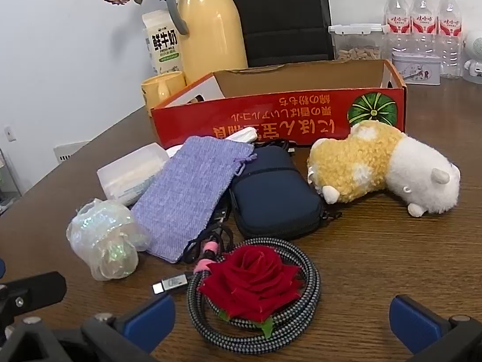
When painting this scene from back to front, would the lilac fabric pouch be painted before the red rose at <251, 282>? yes
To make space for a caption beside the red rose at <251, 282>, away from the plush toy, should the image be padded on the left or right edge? left
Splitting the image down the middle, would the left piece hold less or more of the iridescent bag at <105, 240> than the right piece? more
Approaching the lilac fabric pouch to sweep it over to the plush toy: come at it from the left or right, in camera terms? left
